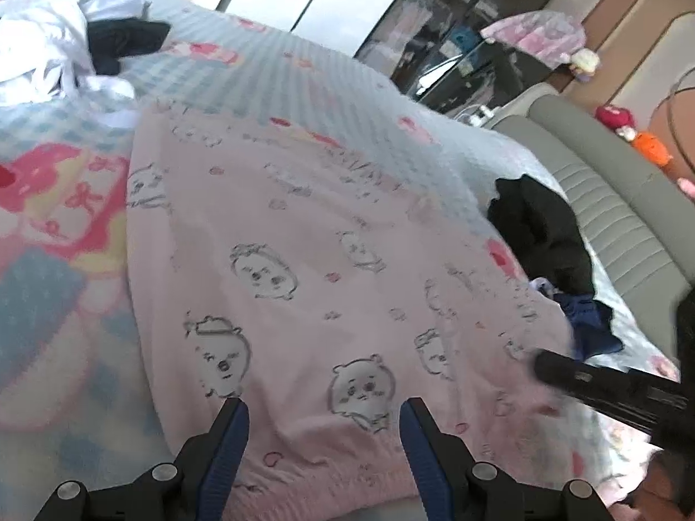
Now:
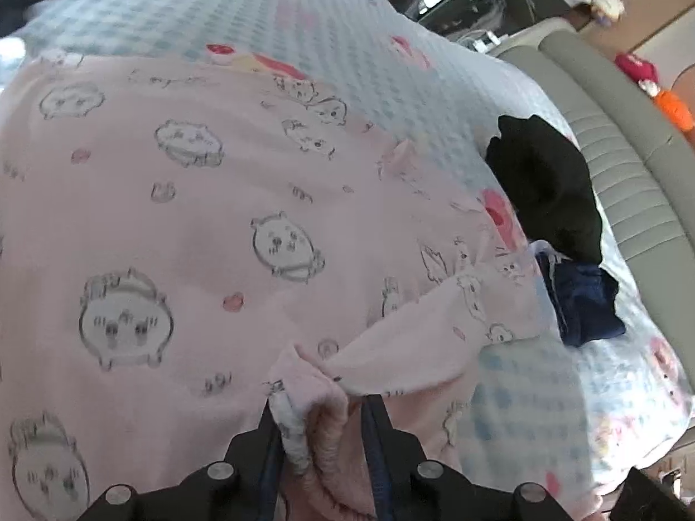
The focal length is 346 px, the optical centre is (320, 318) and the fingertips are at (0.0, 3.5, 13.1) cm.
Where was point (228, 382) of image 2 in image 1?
[339, 317]
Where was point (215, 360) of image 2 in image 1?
[328, 305]
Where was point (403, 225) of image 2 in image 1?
[432, 252]
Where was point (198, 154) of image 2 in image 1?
[295, 187]
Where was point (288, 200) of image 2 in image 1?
[354, 225]
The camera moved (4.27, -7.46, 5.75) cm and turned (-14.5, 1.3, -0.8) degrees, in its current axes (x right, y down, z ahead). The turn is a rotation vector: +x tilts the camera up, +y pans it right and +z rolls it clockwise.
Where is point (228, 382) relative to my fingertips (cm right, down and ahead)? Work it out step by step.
Match in image 1: (339, 317)
Lens distortion: small
Without the rotation = (339, 317) rotated by (14.5, -1.3, 0.8) degrees = (332, 228)
Disparity in y = 228 − 382 = -154 px
Pixels from centre = 228 − 318 = -90 px
Depth = (focal length × move down − pixels from centre × move ahead) ÷ disparity = (346 × (-7.46) − (-90) × 5.75) ÷ (-154) = (-2581.16 − (-517.5)) ÷ (-154) = -2063.66 ÷ (-154) = 13.4 cm
Right of the camera ≈ -3.7 cm
Down from the camera ≈ 2.6 cm
Offset = (right, down, depth) − fingertips = (-3.7, 2.6, 13.4) − (0.0, 3.5, 13.1) = (-3.7, -0.9, 0.3) cm
If I closed now, would that point be between the fingertips? maybe
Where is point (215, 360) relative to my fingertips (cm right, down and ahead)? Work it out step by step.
Match in image 1: (328, 305)
Lens distortion: small
Without the rotation = (328, 305) rotated by (14.5, -1.3, 0.8) degrees = (321, 215)
Disparity in y = 215 − 360 = -145 px
Pixels from centre = 215 − 318 = -103 px
Depth = (focal length × move down − pixels from centre × move ahead) ÷ disparity = (346 × (-7.46) − (-103) × 5.75) ÷ (-145) = (-2581.16 − (-592.25)) ÷ (-145) = -1988.91 ÷ (-145) = 13.7 cm
Right of the camera ≈ -4.4 cm
Down from the camera ≈ 1.7 cm
Offset = (right, down, depth) − fingertips = (-4.4, 1.7, 13.7) − (0.0, 3.5, 13.1) = (-4.4, -1.8, 0.6) cm
If I closed now, would that point be between the fingertips? maybe
